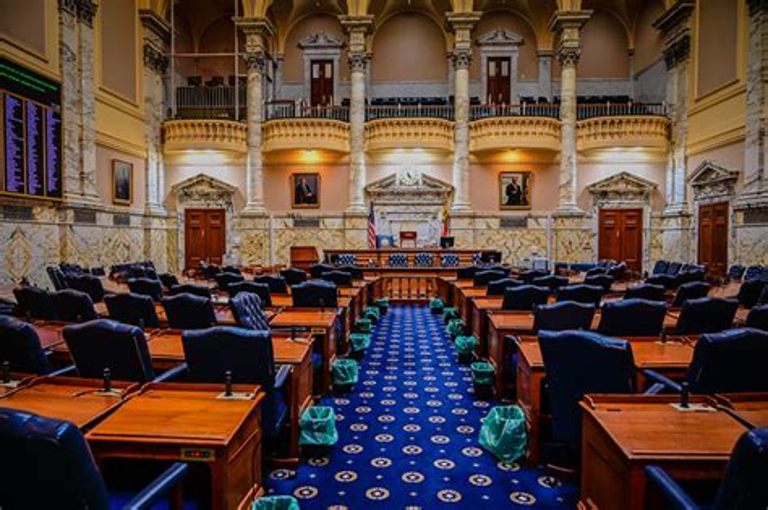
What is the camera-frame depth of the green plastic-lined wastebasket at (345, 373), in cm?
507.4
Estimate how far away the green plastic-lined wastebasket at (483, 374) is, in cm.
489.8
